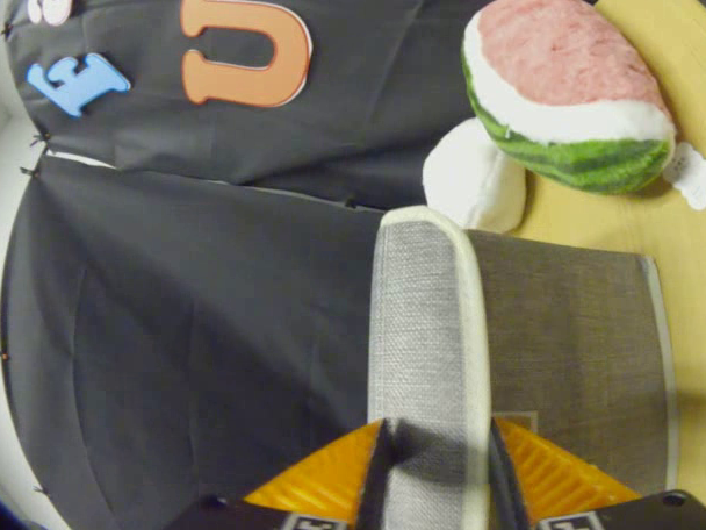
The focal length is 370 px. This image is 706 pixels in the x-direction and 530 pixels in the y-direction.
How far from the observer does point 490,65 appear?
256 mm

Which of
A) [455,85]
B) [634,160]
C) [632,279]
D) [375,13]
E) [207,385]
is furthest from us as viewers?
[207,385]

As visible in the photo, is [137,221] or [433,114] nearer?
[433,114]

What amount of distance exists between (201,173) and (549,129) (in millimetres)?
1081

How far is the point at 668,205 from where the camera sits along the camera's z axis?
0.686 ft

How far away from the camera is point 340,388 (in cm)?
97.1

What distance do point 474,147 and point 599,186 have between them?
205 millimetres

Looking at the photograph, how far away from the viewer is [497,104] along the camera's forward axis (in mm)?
252

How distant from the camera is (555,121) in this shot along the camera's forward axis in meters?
0.208

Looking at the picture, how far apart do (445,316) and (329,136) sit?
31.19 inches

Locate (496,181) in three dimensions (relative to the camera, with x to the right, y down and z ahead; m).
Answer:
(0.152, -0.105, 0.376)

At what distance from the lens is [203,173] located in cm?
107.7

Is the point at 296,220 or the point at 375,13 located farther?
the point at 296,220

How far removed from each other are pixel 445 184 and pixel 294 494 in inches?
16.37

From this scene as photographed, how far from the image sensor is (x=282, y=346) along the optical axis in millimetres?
996

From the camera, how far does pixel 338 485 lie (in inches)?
3.55

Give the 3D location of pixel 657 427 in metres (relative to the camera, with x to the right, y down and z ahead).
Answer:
(0.184, 0.125, 0.157)

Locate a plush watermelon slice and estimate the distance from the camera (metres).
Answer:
(568, 88), 0.194 metres
